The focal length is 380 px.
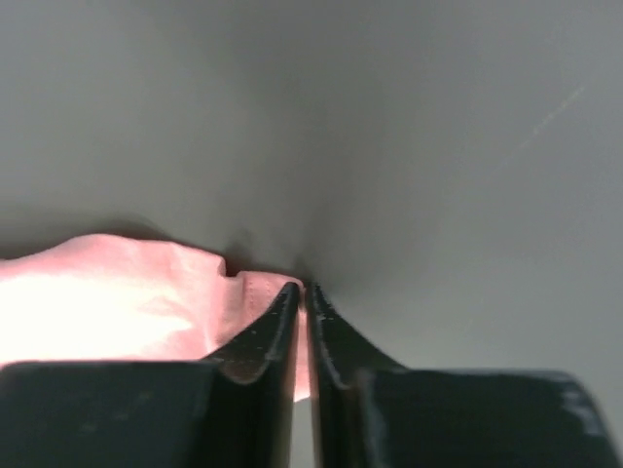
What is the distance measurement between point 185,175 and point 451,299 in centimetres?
11.0

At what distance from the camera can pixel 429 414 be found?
3.1 centimetres

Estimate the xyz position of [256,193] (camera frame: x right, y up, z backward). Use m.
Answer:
(-0.020, 0.016, -0.140)

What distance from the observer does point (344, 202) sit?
0.443 ft

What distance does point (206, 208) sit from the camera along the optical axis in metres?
0.147

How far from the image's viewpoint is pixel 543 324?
0.140 meters

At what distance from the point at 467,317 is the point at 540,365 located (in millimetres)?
36

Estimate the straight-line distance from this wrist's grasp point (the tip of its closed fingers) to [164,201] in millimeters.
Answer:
64

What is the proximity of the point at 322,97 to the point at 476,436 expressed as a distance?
0.110m

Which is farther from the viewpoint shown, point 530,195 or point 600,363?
point 600,363

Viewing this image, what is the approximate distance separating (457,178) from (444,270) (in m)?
0.034

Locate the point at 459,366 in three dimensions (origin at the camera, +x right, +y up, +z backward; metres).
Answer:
(0.061, -0.053, -0.156)

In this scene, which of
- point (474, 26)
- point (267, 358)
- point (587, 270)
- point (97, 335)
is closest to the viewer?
point (267, 358)

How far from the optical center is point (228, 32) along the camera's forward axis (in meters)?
0.118

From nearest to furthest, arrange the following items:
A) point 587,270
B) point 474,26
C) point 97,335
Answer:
point 474,26 → point 587,270 → point 97,335

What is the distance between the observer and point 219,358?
78mm

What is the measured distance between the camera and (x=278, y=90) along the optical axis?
0.123 metres

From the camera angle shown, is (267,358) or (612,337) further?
(612,337)

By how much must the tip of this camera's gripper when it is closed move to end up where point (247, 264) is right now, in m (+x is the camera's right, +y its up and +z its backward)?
(-0.022, 0.009, -0.006)

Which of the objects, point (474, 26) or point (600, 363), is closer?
point (474, 26)

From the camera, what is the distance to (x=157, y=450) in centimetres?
2.9

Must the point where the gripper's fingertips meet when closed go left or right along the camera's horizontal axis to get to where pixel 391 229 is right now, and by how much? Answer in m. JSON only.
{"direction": "right", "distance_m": 0.032}

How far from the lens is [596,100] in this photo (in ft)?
0.351

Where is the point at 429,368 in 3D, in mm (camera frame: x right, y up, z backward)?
(50, -55, -159)

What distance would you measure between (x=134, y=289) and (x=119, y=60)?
3.37 inches

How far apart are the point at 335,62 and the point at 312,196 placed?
44 millimetres

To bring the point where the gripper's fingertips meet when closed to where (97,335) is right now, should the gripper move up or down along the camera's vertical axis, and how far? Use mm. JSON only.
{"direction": "down", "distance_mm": 24}
